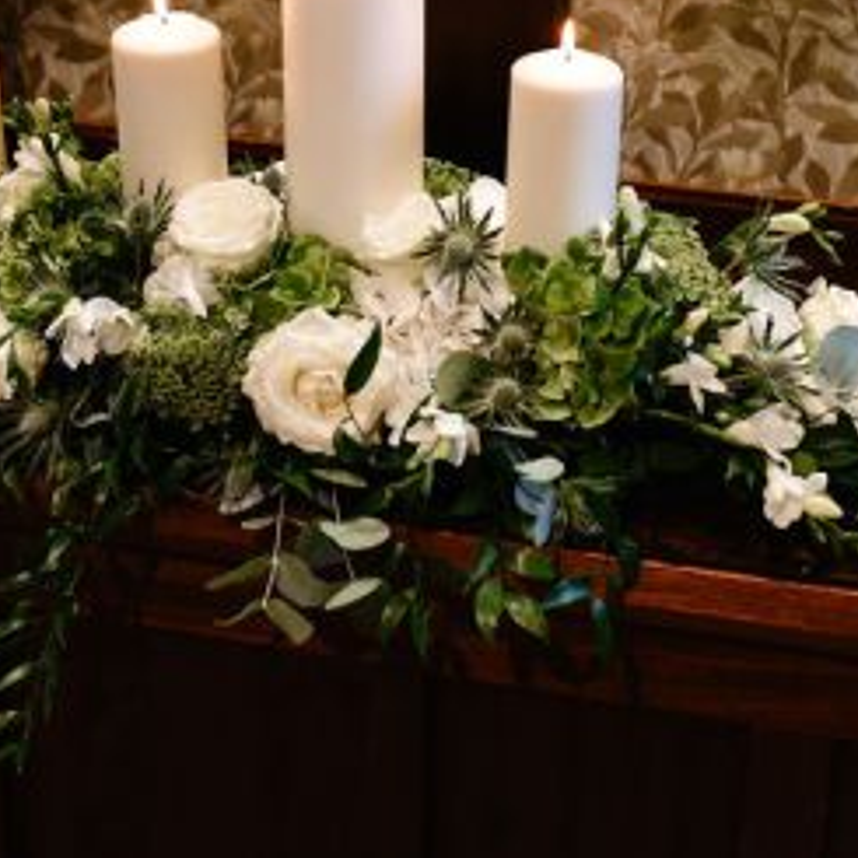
Depth to the white pillar candle located at (351, 71), please. I need it in meters.
=> 1.52
Estimate depth: the short white pillar candle located at (562, 145). I need it in meters.
=> 1.49
Tell me the distance from the viewpoint to the surface at (61, 436). I need it in meters.
=> 1.51
